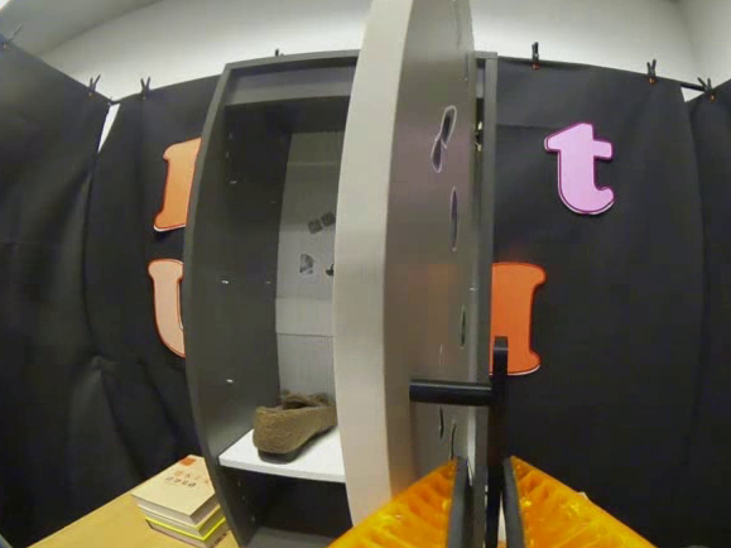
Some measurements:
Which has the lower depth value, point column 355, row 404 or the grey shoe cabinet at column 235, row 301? point column 355, row 404
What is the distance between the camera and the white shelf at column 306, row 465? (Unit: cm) 48.9 centimeters
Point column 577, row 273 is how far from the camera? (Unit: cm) 89.8 centimeters
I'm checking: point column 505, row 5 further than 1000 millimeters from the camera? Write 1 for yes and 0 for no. 1
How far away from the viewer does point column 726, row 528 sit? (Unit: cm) 58.8 centimeters
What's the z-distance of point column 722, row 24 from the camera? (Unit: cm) 93.0 centimeters
